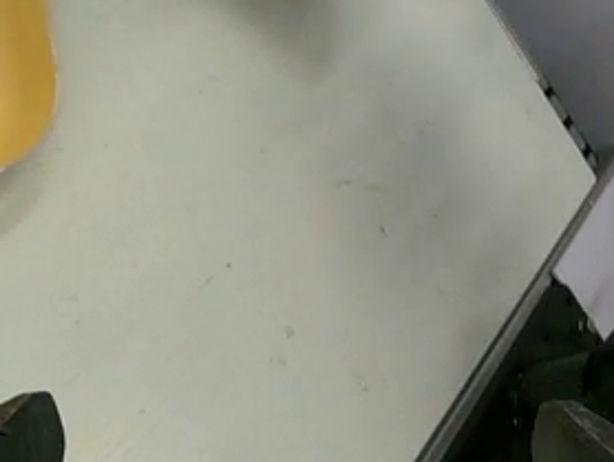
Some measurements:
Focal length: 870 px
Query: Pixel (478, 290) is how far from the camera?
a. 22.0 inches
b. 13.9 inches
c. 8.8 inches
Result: a
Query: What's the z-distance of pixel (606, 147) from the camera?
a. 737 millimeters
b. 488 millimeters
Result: a
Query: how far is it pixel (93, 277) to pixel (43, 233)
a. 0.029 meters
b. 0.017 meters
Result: a
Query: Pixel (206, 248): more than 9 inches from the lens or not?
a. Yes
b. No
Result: a
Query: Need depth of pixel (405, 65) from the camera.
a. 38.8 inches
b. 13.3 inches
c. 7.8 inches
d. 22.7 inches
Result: d
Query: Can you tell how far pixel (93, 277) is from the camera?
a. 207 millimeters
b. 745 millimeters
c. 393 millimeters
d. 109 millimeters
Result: c
